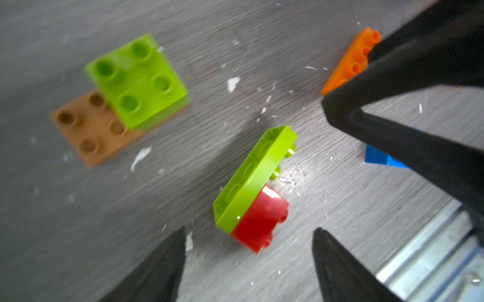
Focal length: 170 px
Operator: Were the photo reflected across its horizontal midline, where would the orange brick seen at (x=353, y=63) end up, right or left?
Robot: Right.
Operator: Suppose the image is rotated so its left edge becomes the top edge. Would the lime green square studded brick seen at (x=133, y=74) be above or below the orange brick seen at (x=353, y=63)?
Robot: Above.
